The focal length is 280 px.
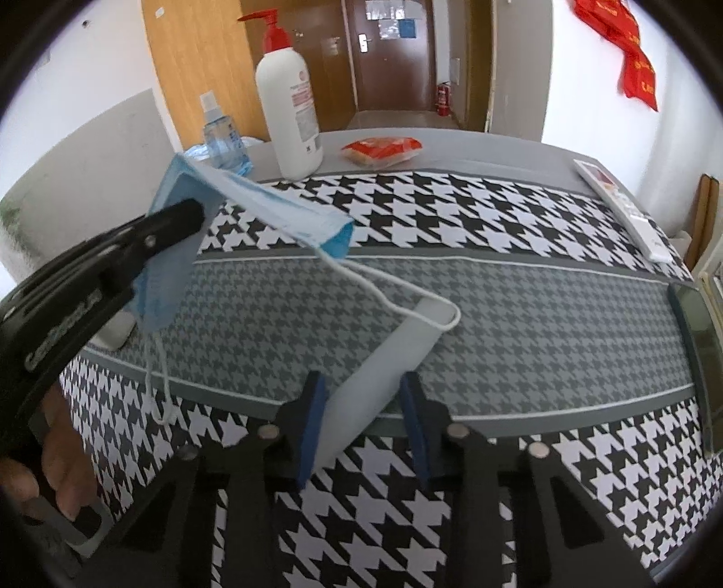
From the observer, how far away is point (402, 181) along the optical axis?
24.3cm

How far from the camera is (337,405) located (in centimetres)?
11.7

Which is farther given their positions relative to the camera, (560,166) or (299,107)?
(560,166)

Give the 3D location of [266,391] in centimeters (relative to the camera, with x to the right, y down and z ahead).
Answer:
(-5.0, 4.4, 13.4)

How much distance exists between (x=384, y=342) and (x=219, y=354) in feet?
0.325

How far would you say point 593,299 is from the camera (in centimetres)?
14.4

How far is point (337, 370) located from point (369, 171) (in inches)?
8.51

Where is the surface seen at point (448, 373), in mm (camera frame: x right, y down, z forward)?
(43, 33, 130)

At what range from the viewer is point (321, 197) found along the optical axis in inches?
9.49

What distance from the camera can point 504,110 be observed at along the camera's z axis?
1.167m

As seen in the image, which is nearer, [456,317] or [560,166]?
[456,317]

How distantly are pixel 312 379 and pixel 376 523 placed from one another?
7.0 cm

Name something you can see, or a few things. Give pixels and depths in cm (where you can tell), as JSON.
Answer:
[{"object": "dark phone", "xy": [696, 326]}, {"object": "mask", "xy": [267, 203], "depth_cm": 11.3}]

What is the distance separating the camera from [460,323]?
146mm

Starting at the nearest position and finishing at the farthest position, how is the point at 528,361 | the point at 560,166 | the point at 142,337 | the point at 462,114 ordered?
1. the point at 528,361
2. the point at 142,337
3. the point at 560,166
4. the point at 462,114

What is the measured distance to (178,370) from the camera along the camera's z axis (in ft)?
0.478

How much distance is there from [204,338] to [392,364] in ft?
0.396

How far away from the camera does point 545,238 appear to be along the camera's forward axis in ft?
0.599
